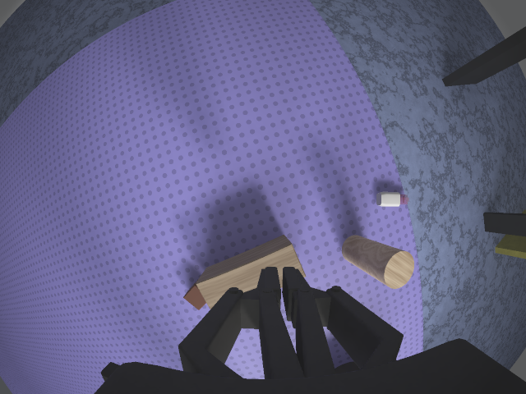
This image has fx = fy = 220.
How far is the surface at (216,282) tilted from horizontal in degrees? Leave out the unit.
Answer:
0
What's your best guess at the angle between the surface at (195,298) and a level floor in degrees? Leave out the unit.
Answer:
0
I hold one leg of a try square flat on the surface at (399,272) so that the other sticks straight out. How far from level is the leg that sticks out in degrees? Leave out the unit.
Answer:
90
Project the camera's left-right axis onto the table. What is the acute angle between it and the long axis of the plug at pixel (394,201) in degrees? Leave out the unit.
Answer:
1
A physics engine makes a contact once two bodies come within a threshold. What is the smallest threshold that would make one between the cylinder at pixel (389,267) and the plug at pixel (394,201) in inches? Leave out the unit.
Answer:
1.6
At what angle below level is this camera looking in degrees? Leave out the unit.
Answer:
87
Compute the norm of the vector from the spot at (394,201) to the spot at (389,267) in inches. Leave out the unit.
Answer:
4.2
